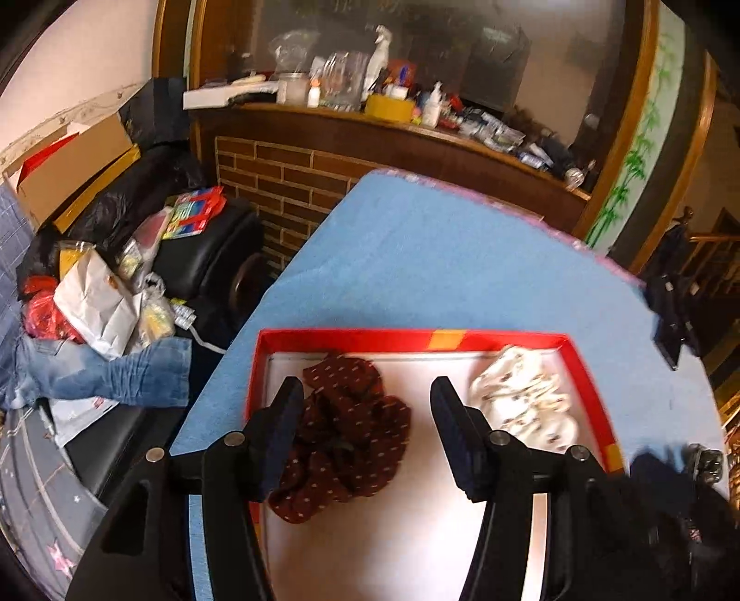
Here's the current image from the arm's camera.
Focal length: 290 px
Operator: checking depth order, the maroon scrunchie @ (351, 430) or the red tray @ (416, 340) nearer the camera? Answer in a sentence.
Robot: For the maroon scrunchie @ (351, 430) versus the red tray @ (416, 340), closer to the camera is the maroon scrunchie.
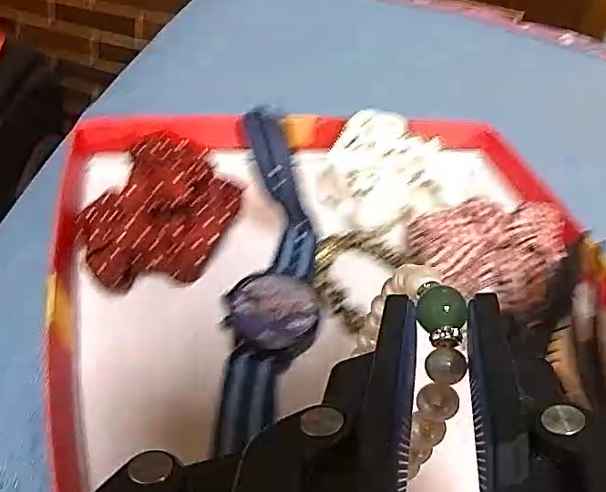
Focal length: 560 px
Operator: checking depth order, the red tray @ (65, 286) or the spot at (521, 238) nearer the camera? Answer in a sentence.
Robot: For the red tray @ (65, 286) versus the spot at (521, 238), closer to the camera is the red tray @ (65, 286).
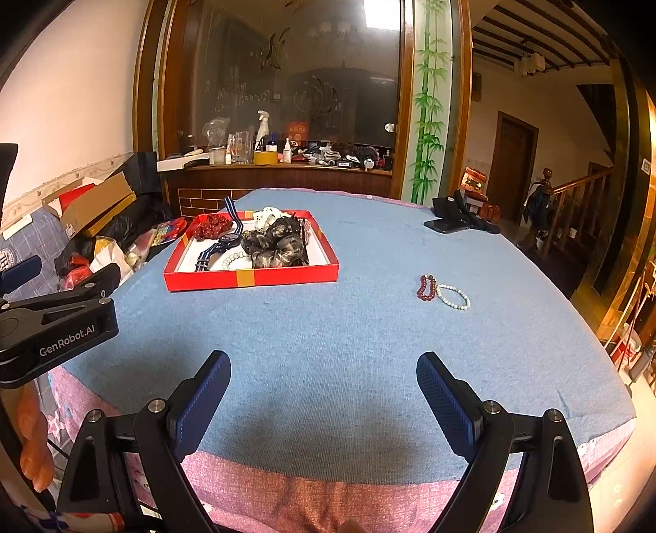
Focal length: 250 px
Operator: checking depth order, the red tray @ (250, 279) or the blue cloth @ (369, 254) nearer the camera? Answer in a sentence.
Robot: For the red tray @ (250, 279) versus the blue cloth @ (369, 254), closer to the camera is the red tray.
